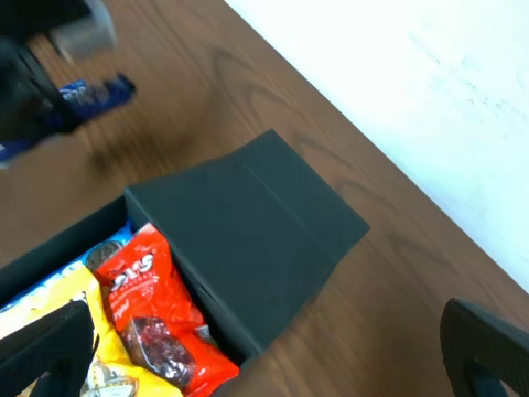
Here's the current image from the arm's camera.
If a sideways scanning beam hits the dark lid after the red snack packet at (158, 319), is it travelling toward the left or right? Right.
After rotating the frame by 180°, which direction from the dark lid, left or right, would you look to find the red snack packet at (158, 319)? Right.
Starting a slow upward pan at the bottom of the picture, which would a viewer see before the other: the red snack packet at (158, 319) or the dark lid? The red snack packet.
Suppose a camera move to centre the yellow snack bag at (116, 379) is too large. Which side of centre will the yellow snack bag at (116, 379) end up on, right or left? Right.
